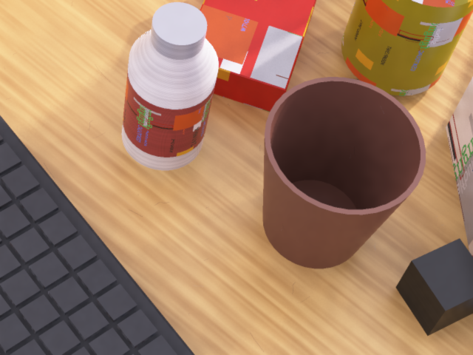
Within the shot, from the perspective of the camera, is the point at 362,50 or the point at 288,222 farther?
the point at 362,50

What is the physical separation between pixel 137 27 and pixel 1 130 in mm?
127

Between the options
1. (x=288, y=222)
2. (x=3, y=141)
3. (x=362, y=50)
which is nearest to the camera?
(x=288, y=222)

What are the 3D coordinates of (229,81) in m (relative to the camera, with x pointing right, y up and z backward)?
(-0.004, 0.061, -0.701)

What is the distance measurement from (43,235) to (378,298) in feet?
0.653

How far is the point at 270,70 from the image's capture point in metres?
0.698

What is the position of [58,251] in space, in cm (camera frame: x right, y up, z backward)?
(-10.1, -4.2, -62.5)

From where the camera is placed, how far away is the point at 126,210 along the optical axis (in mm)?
663

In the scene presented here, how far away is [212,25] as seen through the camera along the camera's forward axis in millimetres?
711

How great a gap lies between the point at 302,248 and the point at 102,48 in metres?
0.198

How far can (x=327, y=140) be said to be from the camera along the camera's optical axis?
2.168ft

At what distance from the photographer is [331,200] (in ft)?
2.239

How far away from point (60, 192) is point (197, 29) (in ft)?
0.425

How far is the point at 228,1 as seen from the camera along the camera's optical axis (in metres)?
0.723

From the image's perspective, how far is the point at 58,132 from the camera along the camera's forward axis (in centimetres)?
68.5

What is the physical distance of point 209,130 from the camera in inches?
27.63

